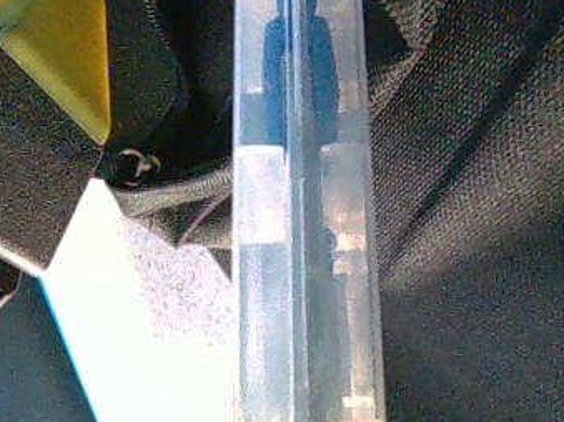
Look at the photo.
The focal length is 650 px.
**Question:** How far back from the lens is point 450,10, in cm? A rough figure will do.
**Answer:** Roughly 11 cm.

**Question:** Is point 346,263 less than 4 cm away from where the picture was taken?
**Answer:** No.

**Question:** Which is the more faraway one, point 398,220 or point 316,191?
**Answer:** Point 398,220.

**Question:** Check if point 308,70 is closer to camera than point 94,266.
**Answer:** Yes.

